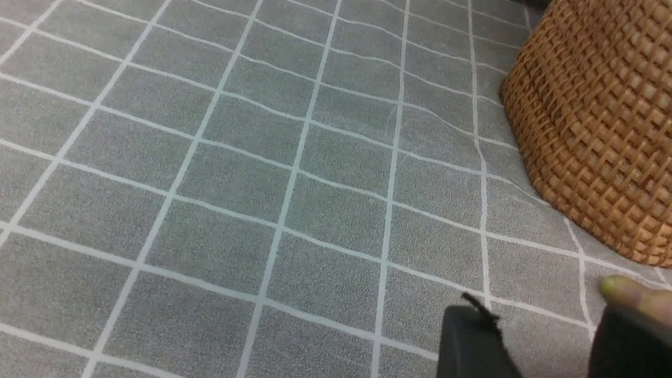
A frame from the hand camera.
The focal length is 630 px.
[request] Now determine: point x=511, y=211 or point x=136, y=339, which is farther from the camera?
[reply] point x=511, y=211
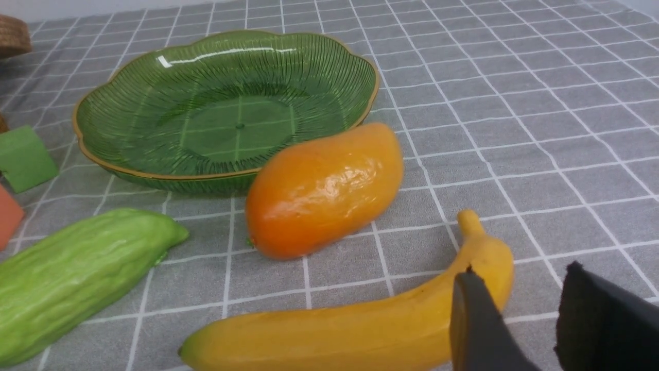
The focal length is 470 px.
[request] Now determine: the banana at x=361, y=330 or point x=96, y=271, which is farther from the camera?
[reply] point x=96, y=271
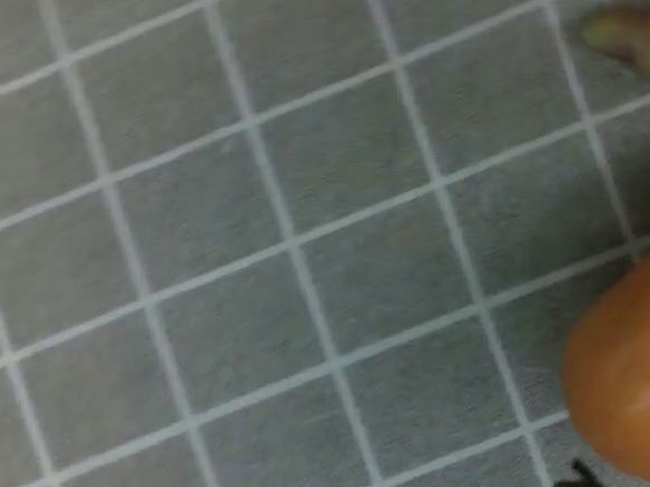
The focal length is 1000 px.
[request] Now determine: point x=233, y=320 or point x=616, y=389, which is farther from the camera?
[reply] point x=233, y=320
